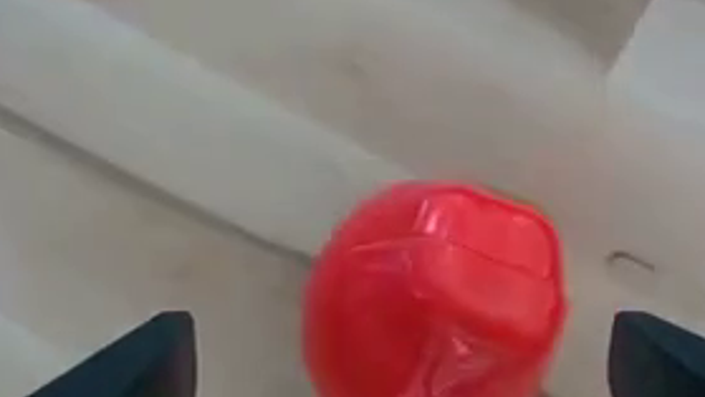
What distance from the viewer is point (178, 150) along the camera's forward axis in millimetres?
230

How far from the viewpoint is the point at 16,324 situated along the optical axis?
8.99 inches

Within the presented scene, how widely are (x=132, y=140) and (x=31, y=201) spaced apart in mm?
34

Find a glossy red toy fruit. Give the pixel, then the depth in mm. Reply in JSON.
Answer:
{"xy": [433, 312], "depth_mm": 160}

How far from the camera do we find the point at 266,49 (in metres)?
0.23

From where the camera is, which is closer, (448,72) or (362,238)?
(362,238)

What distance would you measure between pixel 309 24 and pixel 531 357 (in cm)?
11.5

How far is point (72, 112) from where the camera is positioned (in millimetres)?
238

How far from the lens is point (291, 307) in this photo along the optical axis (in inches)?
8.53

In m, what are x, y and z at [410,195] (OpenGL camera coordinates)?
(0.012, 0.000, -0.167)

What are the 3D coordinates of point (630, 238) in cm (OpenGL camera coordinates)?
(6.9, -1.0, -20.6)

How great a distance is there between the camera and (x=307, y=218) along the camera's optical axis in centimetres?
22.0

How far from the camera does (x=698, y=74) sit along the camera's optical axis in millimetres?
211

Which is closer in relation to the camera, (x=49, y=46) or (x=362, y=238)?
(x=362, y=238)

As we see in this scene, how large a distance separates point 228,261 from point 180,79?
2.14 inches

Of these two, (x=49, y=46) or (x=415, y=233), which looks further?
(x=49, y=46)

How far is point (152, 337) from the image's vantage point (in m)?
0.10
